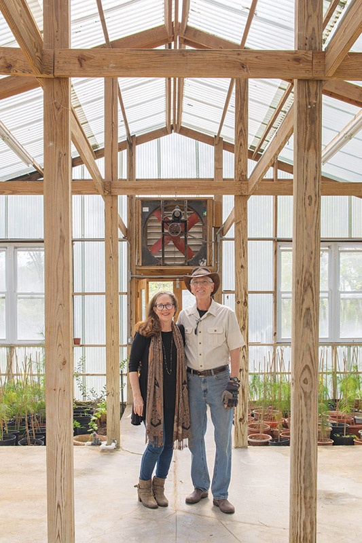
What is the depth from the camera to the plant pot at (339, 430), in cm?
700.2
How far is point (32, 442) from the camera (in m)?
6.381
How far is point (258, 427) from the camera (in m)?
6.910
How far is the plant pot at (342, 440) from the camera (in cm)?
659.4
